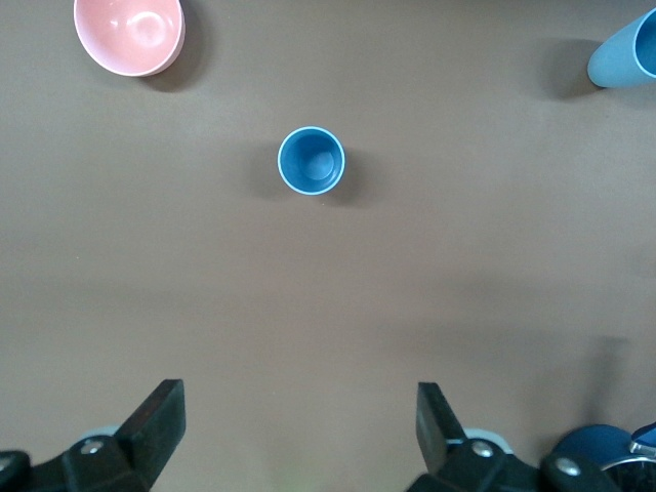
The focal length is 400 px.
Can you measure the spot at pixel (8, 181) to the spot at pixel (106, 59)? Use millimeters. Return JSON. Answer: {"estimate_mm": 252}
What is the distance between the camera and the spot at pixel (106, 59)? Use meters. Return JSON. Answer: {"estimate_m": 0.51}
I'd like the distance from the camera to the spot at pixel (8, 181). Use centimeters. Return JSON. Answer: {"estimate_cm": 59}
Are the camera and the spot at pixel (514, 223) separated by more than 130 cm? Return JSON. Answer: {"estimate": false}
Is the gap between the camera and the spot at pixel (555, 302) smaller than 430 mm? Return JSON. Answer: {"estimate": false}
